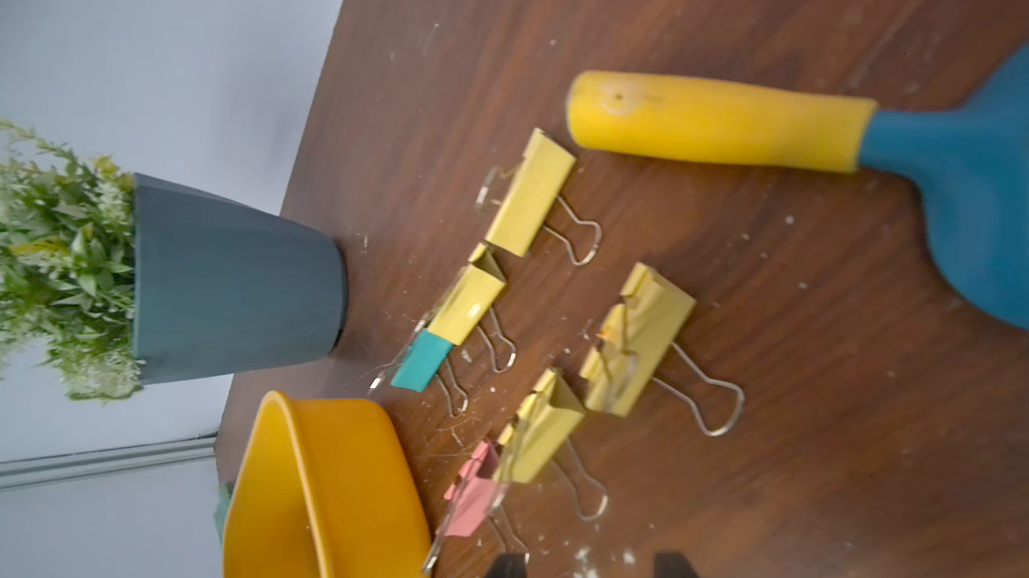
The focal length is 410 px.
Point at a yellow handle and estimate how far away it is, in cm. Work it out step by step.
Location: (714, 121)
Endpoints: (565, 105), (861, 138)
Size in the image = √((861 - 565)² + (138 - 105)²) = 298 px
Actual size ≈ 9.7 cm
Depth = focal length · actual size / size in the image = 410 · 9.7 / 298 = 13.3 cm
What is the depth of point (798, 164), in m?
0.12
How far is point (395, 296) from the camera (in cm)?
29.5
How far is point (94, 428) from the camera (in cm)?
61.5
